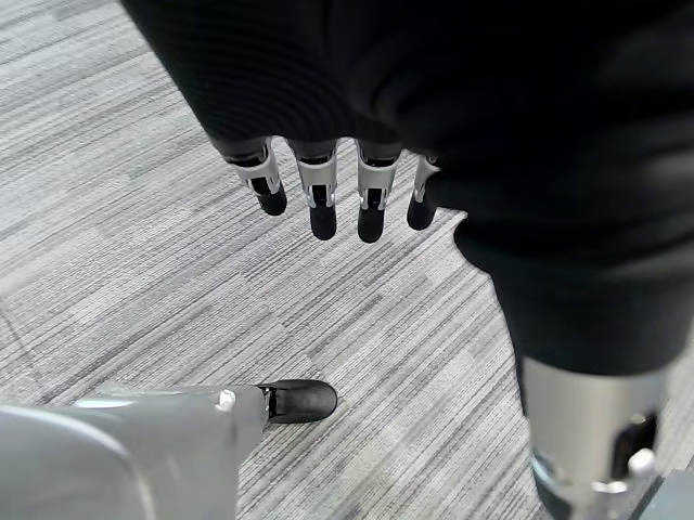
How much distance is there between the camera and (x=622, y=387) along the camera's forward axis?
0.066 meters

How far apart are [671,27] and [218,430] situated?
1.161 ft

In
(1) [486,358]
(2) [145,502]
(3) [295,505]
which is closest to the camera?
(2) [145,502]

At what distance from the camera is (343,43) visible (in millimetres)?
52

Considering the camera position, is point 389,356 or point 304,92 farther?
point 389,356

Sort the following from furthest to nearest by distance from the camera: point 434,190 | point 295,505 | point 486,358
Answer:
point 486,358 > point 295,505 > point 434,190

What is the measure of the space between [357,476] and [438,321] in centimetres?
28.5

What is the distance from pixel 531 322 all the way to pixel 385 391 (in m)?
0.523

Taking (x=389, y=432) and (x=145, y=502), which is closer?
(x=145, y=502)

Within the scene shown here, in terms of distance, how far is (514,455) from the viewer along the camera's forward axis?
562mm

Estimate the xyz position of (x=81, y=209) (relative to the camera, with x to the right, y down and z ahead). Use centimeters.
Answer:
(-46.1, -11.9, 57.5)

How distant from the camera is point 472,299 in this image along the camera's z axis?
0.635m

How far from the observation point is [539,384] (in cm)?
8.0

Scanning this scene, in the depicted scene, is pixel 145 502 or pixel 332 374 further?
pixel 332 374

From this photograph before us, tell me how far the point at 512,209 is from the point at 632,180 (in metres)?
0.015

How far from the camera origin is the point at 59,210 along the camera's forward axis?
56.8 cm

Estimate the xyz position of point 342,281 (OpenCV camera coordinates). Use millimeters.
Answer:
(-23, 2, 608)

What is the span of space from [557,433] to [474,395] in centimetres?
54.8

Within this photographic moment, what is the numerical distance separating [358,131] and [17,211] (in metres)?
0.734

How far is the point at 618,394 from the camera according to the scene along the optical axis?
6.7cm

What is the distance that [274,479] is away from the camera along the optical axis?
50.4cm

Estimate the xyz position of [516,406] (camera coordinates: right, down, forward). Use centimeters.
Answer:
(27.9, 21.9, 58.7)

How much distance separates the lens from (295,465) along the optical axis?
51.4cm
